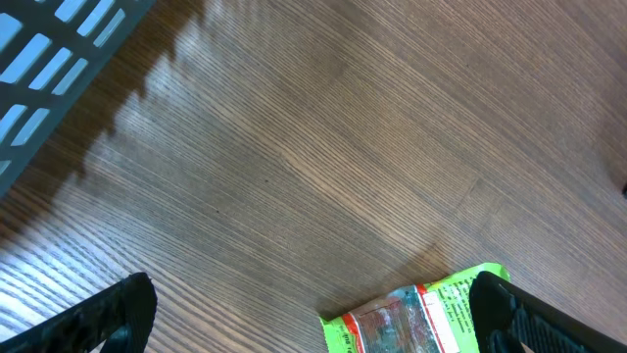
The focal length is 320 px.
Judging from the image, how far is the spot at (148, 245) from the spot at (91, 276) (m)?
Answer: roughly 0.046m
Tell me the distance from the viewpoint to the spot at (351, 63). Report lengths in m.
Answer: roughly 0.270m
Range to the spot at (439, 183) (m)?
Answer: roughly 0.292m
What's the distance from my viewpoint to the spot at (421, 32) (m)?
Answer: roughly 0.282m
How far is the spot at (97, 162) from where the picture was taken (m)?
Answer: roughly 0.236m
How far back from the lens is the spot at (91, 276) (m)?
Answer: roughly 0.239m
